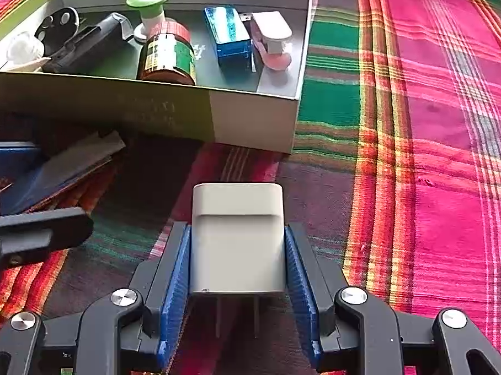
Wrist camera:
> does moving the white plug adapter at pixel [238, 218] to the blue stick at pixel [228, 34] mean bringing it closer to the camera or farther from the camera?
farther
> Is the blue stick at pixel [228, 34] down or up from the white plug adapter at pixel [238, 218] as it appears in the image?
up
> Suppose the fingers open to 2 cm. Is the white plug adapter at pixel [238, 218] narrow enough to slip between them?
nope
